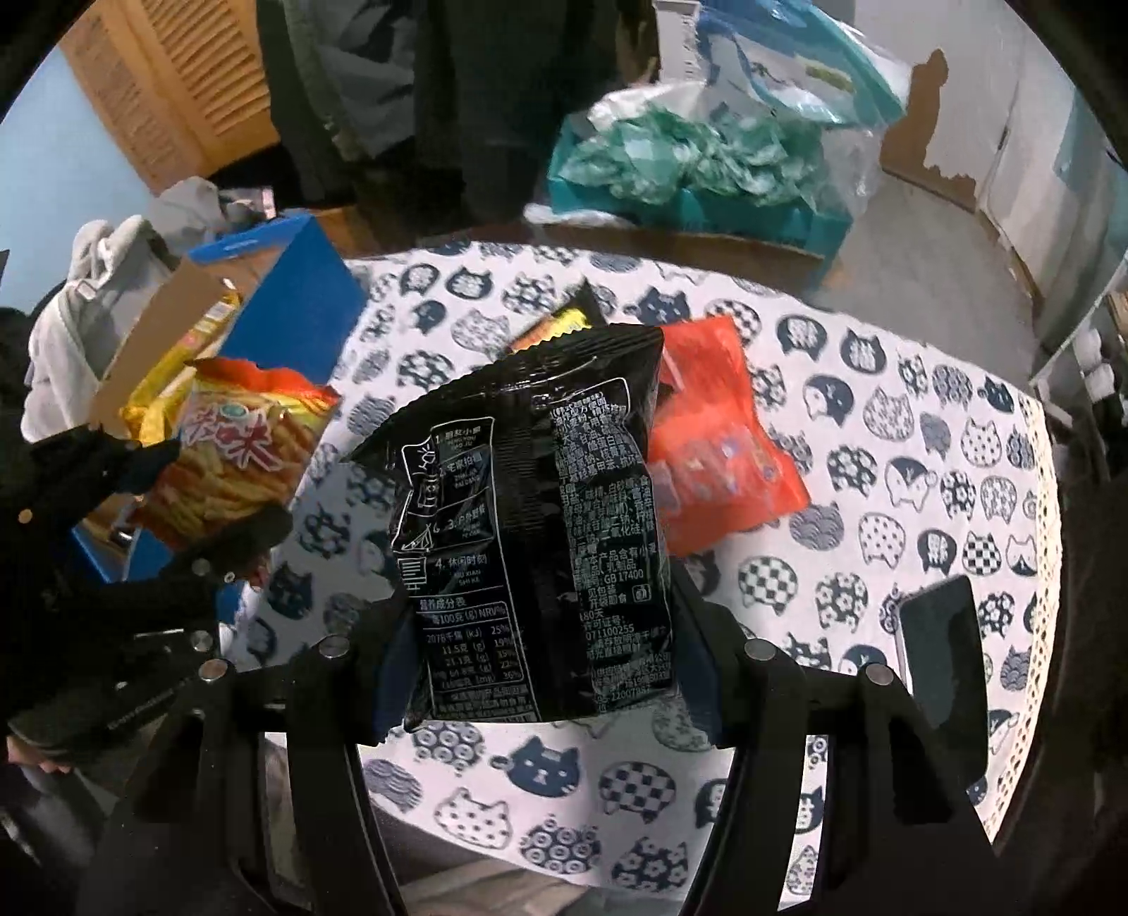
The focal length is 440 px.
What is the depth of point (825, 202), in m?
0.323
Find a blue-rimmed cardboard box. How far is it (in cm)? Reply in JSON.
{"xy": [303, 304], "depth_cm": 28.2}
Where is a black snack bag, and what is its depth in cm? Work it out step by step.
Location: (526, 535)
Edge pixels: (390, 528), (656, 520)
Span in pixels = √((656 - 390)² + (528 - 520)²) = 266 px
True span ≈ 6.0 cm
Depth = focal length × true span / span in pixels = 440 × 6.0 / 266 = 9.9 cm
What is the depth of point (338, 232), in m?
0.785
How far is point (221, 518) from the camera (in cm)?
12.1
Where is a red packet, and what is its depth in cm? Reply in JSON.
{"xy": [722, 478], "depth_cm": 22.9}
